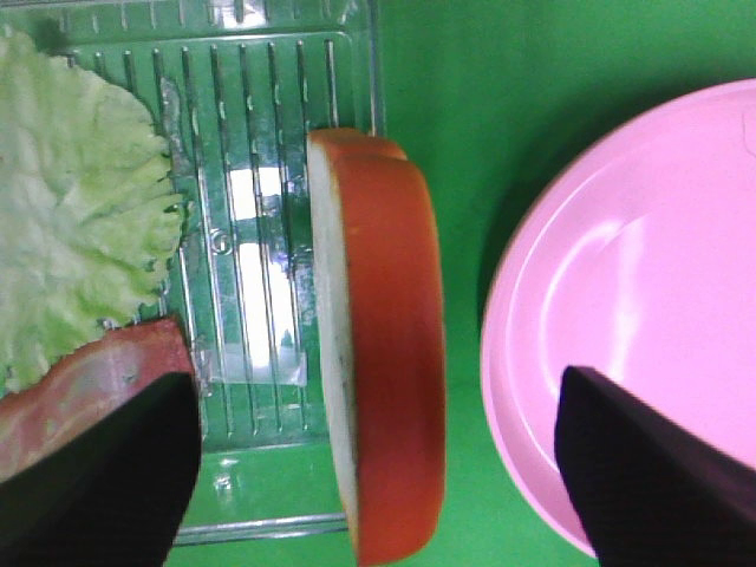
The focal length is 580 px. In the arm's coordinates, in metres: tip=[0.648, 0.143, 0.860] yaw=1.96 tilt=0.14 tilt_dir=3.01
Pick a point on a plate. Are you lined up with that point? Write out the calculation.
Plate: pixel (626, 278)
Spot straight below the gripper: (375, 410)
Gap right in the picture ≈ 0.117 m
Gap up in the picture ≈ -0.006 m, after correcting for the viewing angle (in raw pixels, the point is above the landing spot)
Picture right, in the arm's axes = (cos(yaw), sin(yaw)) = (cos(1.96), sin(1.96)) = (-0.379, 0.925)
Picture up, in the arm's axes = (-sin(yaw), cos(yaw)) = (-0.925, -0.379)
Move = gap right × picture right + gap up × picture up = 0.117 × (-0.379, 0.925) + (-0.006) × (-0.925, -0.379) = (-0.039, 0.110) m
Goal = tip + move = (0.648, 0.143) + (-0.039, 0.110) = (0.609, 0.253) m
Distance to move = √((-0.039)² + 0.110²) = 0.117 m
Lined up (within 0.02 m)? 0.117 ≥ 0.02, so no
